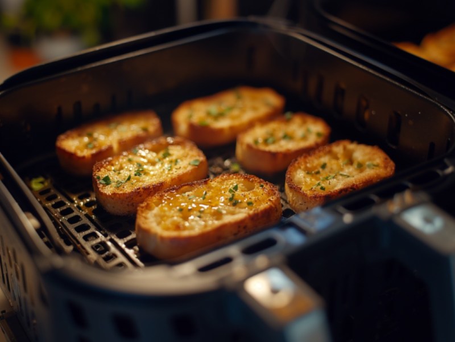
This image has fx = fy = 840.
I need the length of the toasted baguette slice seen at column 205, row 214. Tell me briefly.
Roughly 80 millimeters.

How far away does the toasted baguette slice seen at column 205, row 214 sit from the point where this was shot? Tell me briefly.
Roughly 455 millimeters from the viewpoint.

